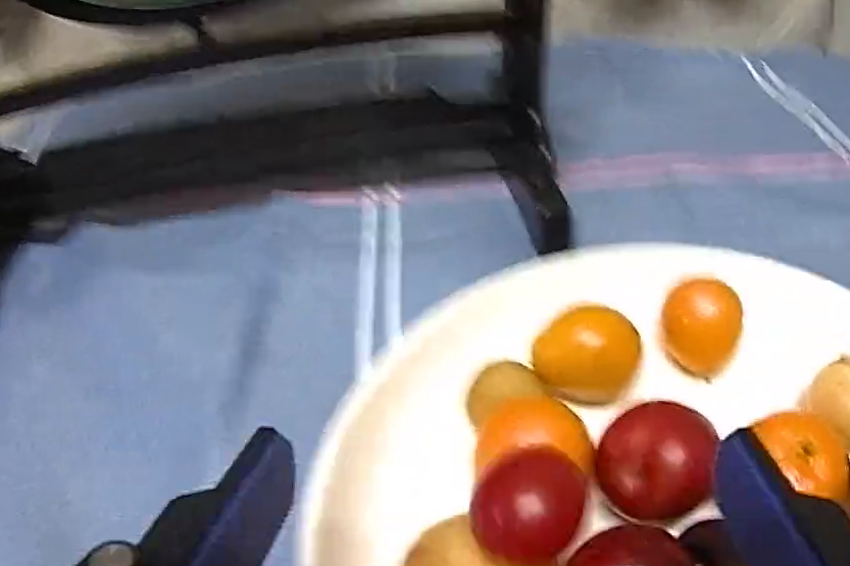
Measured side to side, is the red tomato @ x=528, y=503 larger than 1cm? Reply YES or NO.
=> YES.
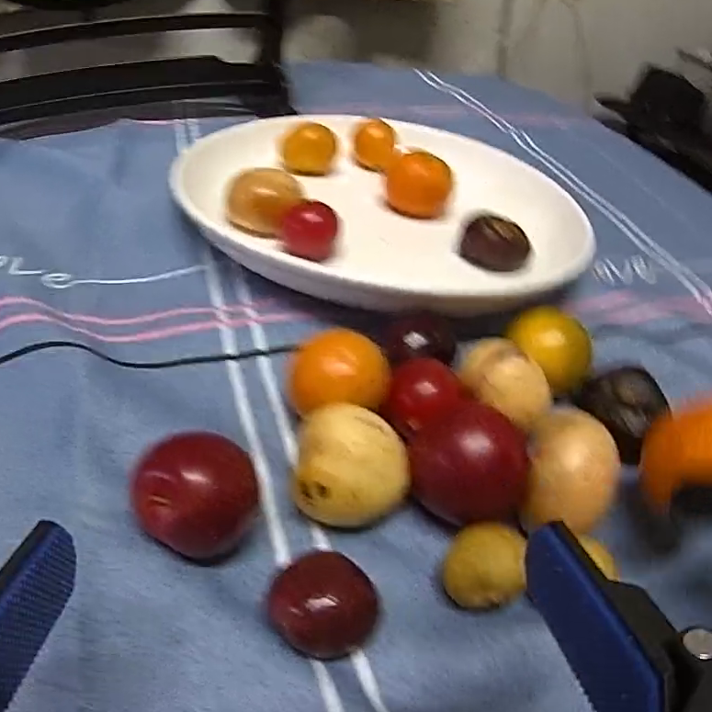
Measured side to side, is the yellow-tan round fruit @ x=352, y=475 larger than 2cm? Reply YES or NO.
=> YES.
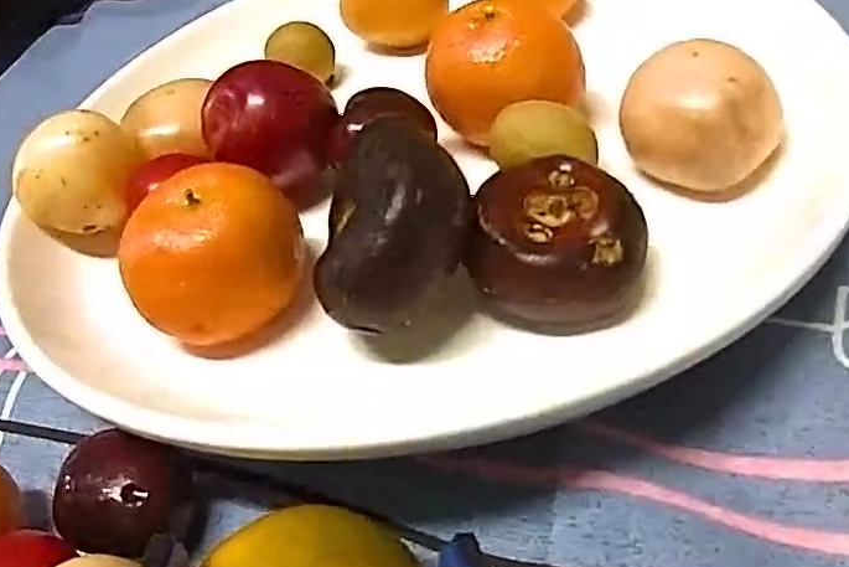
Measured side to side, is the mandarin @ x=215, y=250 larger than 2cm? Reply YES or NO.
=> YES.
